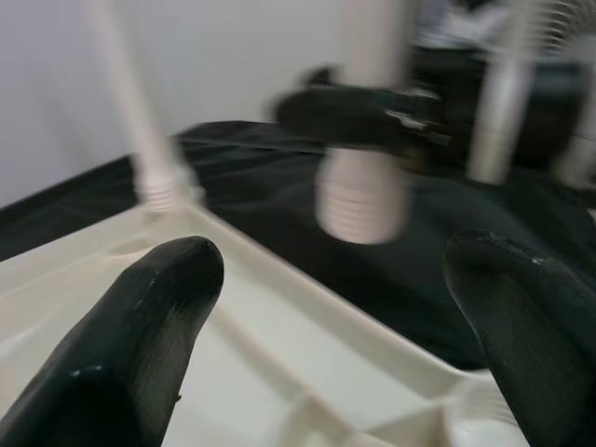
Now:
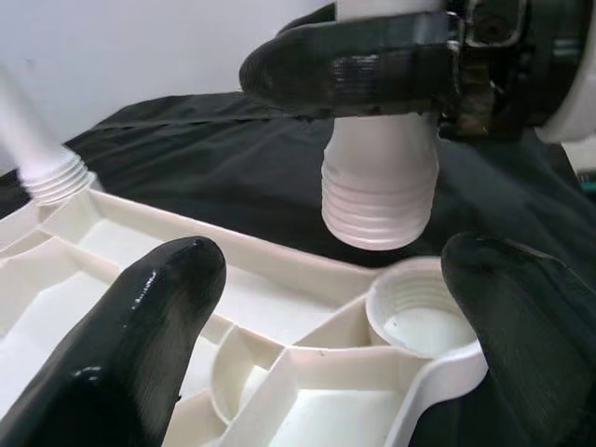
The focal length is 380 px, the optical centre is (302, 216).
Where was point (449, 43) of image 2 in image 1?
moved
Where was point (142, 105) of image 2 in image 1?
[215, 124]
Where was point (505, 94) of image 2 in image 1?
moved
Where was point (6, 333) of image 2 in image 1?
hidden
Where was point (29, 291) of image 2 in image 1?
hidden
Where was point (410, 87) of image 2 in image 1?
moved
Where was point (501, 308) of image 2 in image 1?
on the gripper
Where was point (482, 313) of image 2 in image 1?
on the gripper
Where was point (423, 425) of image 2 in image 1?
out of view
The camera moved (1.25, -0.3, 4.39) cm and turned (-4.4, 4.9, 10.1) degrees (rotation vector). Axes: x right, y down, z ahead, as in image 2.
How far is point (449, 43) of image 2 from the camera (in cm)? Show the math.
Match in image 1: it moved, so can't triangulate
Depth by eye ≈ 8.9 cm
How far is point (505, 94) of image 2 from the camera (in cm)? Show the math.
Match in image 1: it moved, so can't triangulate
Depth by eye ≈ 9.8 cm
